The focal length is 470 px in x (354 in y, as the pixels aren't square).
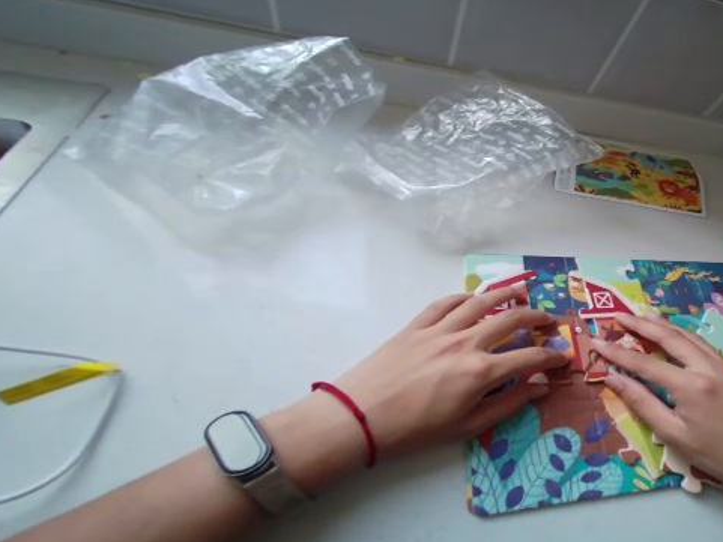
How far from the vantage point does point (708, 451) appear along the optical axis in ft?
0.80

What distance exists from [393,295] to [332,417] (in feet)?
0.40

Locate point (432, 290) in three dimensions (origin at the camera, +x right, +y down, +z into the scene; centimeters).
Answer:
(5.3, 2.0, 36.9)

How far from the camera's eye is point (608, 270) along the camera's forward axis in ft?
1.23

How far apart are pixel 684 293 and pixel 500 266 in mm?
178

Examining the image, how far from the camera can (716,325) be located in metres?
0.34

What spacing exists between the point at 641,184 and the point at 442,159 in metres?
0.23

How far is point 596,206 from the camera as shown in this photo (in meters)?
0.42

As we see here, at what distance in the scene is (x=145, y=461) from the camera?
320 mm

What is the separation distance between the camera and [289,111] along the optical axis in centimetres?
34.4

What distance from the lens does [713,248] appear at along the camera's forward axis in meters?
0.39

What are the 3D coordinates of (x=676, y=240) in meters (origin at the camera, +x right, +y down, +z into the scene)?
(0.305, -0.036, 0.396)

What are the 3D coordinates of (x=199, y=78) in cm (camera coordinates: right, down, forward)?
(-9.8, -16.7, 35.3)

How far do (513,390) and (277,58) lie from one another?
0.33 m

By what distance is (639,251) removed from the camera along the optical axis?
15.26 inches

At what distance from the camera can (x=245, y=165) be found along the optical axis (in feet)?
1.27
